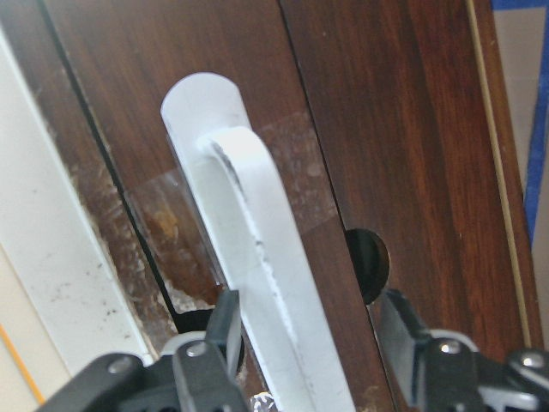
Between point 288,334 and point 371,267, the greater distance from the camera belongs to point 371,267.
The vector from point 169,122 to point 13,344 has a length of 94 mm.
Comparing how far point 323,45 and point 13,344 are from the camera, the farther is point 323,45.
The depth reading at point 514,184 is 214 mm.
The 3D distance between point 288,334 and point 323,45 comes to 114 mm.
